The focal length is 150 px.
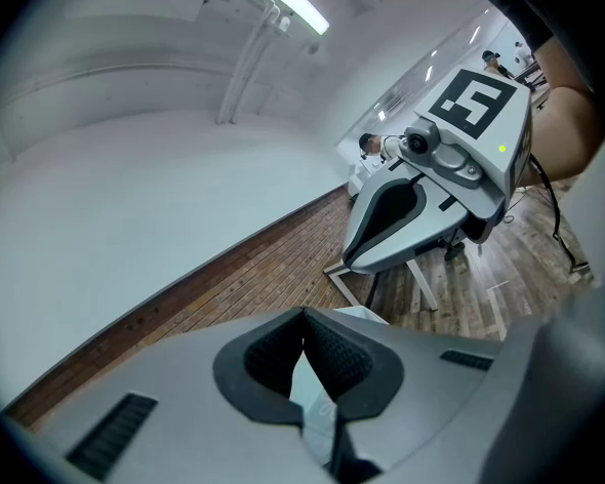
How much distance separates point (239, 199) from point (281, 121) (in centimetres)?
227.7

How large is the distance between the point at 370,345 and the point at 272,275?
1307 mm

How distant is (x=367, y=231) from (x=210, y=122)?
7.406 ft

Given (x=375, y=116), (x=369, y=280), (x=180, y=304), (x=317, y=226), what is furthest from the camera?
(x=375, y=116)

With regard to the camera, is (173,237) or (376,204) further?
(173,237)

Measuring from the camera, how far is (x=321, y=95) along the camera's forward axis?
2406 millimetres

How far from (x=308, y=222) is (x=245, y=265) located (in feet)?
3.231

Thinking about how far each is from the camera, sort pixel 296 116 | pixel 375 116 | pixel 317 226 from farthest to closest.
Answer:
pixel 375 116
pixel 296 116
pixel 317 226

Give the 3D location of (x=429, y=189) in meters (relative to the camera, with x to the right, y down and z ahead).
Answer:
(0.097, -0.039, 0.096)

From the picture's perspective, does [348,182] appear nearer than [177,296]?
No

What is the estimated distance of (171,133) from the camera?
1059mm

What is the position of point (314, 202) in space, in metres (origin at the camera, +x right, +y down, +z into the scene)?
(0.170, -0.569, 2.185)

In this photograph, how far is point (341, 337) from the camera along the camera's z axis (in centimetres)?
7.4

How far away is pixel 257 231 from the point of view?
49.22 inches

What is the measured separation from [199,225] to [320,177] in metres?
1.889

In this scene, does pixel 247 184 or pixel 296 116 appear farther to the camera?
pixel 296 116

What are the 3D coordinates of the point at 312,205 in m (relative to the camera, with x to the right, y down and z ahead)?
(0.136, -0.508, 2.121)

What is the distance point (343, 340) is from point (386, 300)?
2170mm

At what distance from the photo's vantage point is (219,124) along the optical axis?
4.912 feet

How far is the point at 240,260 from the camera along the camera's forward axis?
119.8cm

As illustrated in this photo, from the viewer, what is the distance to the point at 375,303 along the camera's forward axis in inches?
76.04

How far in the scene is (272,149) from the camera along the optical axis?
1.889m

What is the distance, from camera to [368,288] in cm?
210.2
